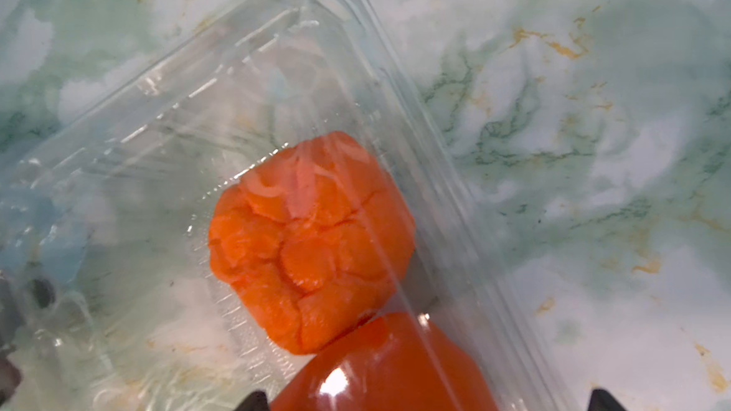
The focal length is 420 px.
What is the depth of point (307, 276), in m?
0.127
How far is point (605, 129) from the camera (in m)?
0.159
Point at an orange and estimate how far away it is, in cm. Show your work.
Position in the image: (312, 226)
Endpoints: (241, 300), (389, 176)
Span in pixels = sqrt((389 - 241)^2 + (300 - 176)^2) = 193 px
Physical span: about 5.9 cm
Depth = focal length * physical span / span in pixels = 420 * 5.9 / 193 = 12.8 cm
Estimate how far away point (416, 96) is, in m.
0.170
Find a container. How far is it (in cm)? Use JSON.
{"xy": [138, 349], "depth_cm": 18.2}
